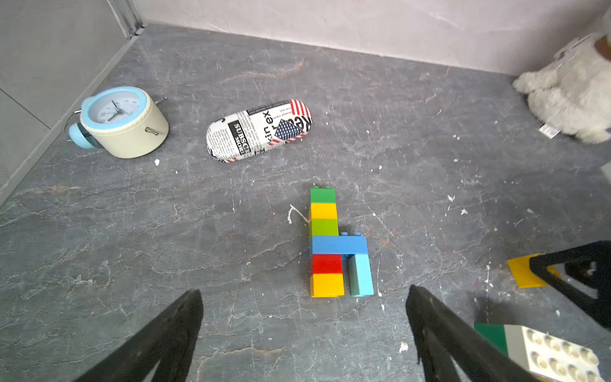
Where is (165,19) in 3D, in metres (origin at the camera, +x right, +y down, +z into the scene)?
(-0.308, -0.337, 0.470)

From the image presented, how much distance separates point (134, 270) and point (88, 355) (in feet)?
0.238

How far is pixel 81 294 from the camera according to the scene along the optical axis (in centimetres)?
22.3

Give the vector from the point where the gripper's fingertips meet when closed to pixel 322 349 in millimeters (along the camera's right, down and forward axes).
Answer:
(18, 111, 125)

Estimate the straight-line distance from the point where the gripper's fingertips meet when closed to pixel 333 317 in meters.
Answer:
0.169

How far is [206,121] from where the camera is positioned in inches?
13.71

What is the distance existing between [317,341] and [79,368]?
0.731ft

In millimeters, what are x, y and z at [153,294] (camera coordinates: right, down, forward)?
(-163, 112, 229)

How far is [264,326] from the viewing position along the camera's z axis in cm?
22.5

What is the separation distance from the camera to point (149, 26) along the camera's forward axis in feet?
1.497

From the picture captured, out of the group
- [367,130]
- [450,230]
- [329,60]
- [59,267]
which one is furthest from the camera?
[329,60]

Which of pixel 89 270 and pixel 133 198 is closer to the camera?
pixel 89 270

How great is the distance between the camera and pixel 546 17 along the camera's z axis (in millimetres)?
440

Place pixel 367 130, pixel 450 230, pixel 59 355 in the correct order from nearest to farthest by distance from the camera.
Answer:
pixel 59 355
pixel 450 230
pixel 367 130

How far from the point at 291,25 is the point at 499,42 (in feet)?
1.534

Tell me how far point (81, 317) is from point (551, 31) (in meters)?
0.903

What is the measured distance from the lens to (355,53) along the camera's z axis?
0.481m

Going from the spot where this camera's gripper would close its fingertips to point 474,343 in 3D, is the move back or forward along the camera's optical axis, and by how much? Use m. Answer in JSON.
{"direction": "back", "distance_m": 0.032}

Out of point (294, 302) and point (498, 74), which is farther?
point (498, 74)

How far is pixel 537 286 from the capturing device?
251 mm

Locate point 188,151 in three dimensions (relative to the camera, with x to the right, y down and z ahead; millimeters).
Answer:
(-173, -44, 318)

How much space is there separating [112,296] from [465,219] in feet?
1.473

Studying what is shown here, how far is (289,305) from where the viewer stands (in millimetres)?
236

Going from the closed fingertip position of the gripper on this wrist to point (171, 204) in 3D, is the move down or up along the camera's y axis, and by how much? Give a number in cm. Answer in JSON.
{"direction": "up", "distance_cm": 2.3}

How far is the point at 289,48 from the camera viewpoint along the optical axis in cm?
46.4

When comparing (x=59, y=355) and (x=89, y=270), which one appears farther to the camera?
(x=89, y=270)

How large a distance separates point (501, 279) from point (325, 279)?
9.32 inches
